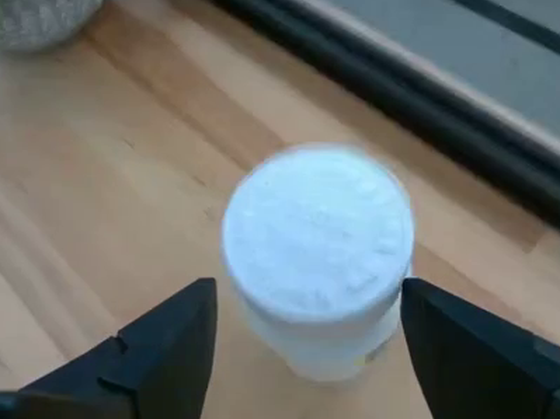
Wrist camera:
<question>Determine whether point <549, 316> is positioned farther from the camera than point <166, 337>.</question>
<answer>yes</answer>
<question>What's the depth of point <264, 373> in this frame? Round it. Tell me briefly.</question>
<answer>Roughly 18 centimeters from the viewpoint.</answer>
<question>What depth does the camera see point <265, 321> at? Round it. Tell me briefly.</question>
<answer>Somewhere near 11 centimeters.</answer>
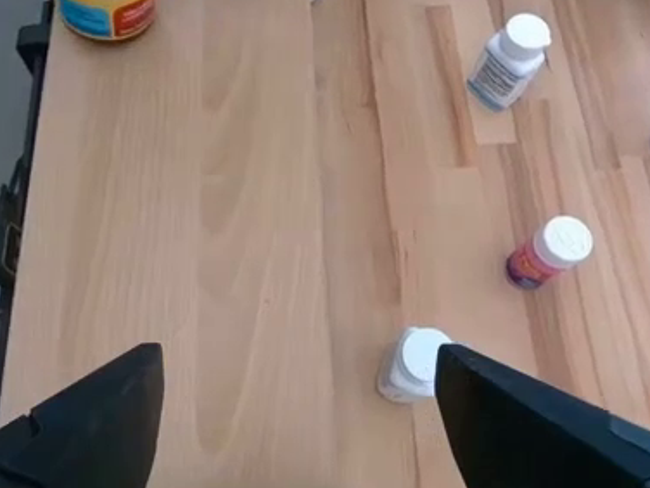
<question>Determine whether point <595, 217> is positioned farther from the camera than point <49, 158>.</question>
<answer>yes</answer>
<question>What's the depth of point <611, 248> in this frame? Round it. Tell me briefly.</question>
<answer>Roughly 55 centimeters from the viewpoint.</answer>
<question>What depth does the camera see point <95, 128> at? Round it. Tell me briefly.</question>
<answer>Somewhere near 37 centimeters.</answer>
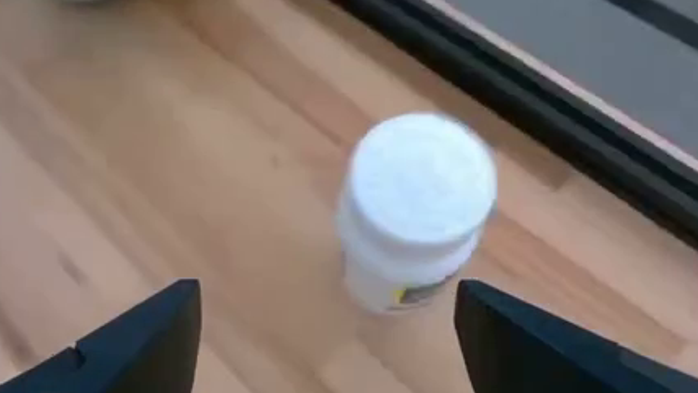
<question>Determine whether point <105, 4> is positioned farther from the camera than point <478, 185>.</question>
<answer>yes</answer>
<question>What's the depth of point <36, 222> in this frame? Round it. Tell me briefly.</question>
<answer>Roughly 25 centimeters from the viewpoint.</answer>
<question>What depth does the camera see point <354, 88> at? Round it. Tell me briefly.</question>
<answer>Somewhere near 29 centimeters.</answer>
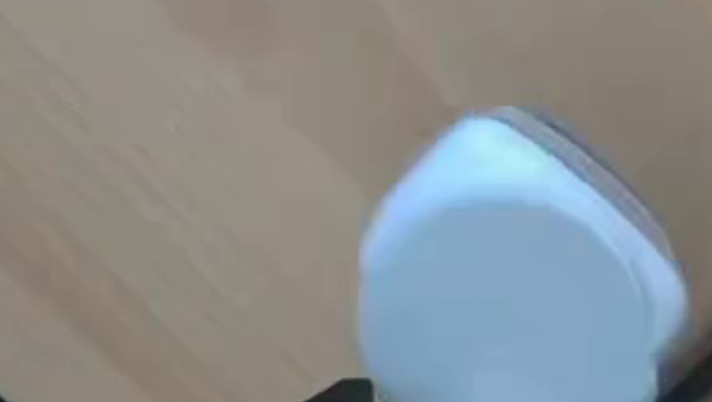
<question>Determine whether point <263, 302> is positioned farther from the camera than point <667, 133>.</question>
<answer>yes</answer>
<question>What's the depth of point <390, 71> in this frame? Round it. Tell me briefly.</question>
<answer>Roughly 18 centimeters from the viewpoint.</answer>
<question>What depth does the camera see point <429, 270> at? Round it. Tell me briefly.</question>
<answer>Somewhere near 9 centimeters.</answer>
